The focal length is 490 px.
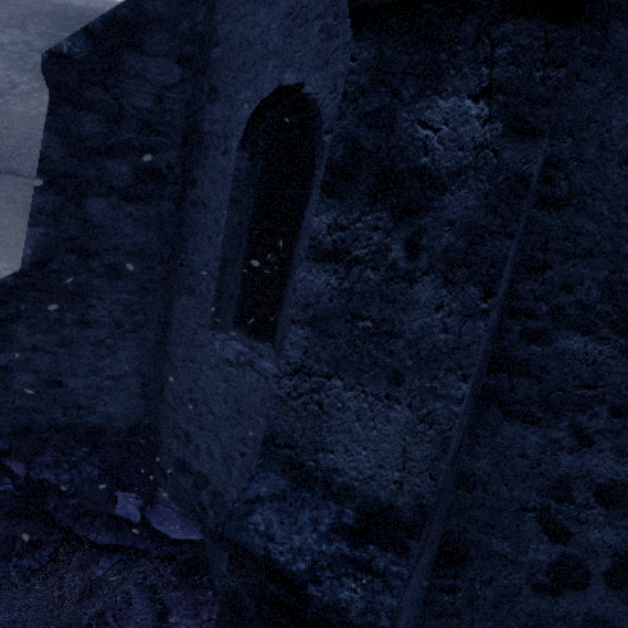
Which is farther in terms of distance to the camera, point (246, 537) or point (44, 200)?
point (44, 200)

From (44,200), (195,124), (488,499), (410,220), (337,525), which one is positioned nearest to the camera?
(410,220)

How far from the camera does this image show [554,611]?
2.73 metres

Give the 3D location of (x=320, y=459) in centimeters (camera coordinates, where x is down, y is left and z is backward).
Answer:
(48, -2, -165)

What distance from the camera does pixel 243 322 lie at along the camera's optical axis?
385 centimetres

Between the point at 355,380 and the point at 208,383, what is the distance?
8.86ft

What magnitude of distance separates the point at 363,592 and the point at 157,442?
12.4 feet

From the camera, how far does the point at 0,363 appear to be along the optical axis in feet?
13.9

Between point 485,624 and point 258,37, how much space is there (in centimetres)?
409

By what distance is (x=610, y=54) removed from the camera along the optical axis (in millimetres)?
2142

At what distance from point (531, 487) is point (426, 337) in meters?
1.59

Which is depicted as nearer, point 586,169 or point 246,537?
point 246,537

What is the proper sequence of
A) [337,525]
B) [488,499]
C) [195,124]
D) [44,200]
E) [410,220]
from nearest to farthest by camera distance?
[410,220] < [337,525] < [488,499] < [44,200] < [195,124]

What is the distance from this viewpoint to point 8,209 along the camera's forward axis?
42.2 feet

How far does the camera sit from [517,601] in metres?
2.72

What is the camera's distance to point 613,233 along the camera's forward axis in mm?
2309

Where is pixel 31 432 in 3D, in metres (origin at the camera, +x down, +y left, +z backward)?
(1.07, 2.58, -4.46)

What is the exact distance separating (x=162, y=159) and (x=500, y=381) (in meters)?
3.34

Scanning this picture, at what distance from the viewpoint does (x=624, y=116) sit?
220cm

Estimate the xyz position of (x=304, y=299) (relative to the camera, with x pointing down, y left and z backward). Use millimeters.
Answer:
(-52, 34, -1647)

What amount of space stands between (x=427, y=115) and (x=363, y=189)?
287 mm

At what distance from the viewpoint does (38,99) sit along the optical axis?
14.2 metres

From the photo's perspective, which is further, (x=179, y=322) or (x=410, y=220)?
(x=179, y=322)
